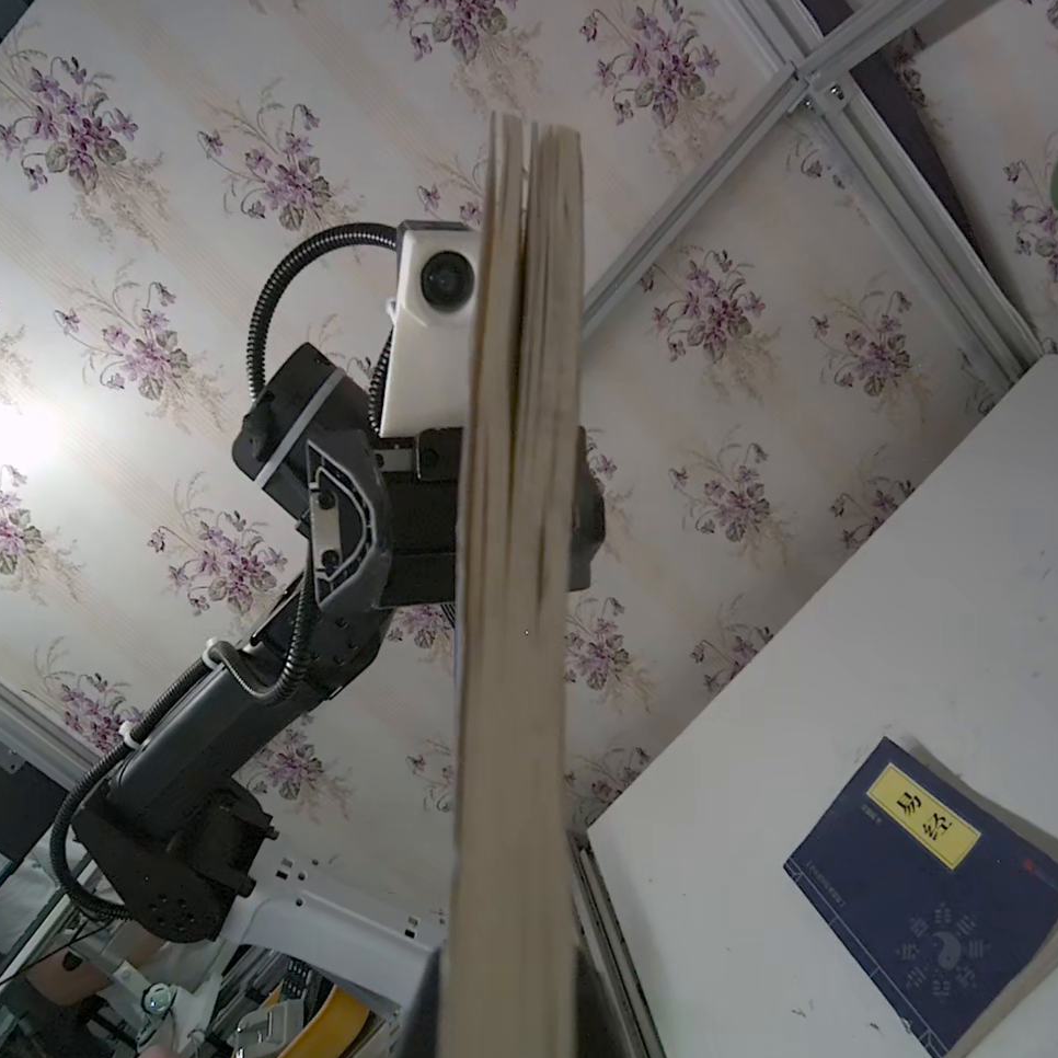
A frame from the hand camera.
To fit around the navy book at <934, 890>, the fingers should spread 181 mm.
The estimated depth of the navy book at <934, 890> from the camera is 498 mm.
